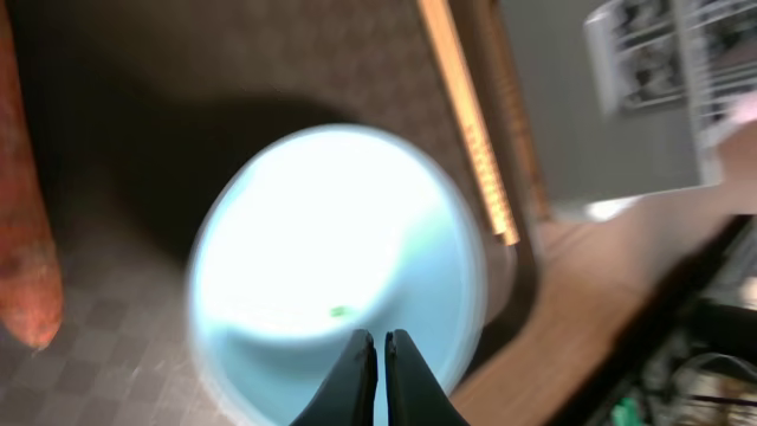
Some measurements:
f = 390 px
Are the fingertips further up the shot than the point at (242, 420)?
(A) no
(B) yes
B
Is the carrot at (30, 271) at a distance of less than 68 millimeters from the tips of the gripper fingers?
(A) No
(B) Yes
A
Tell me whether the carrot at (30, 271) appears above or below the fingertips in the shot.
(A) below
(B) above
B
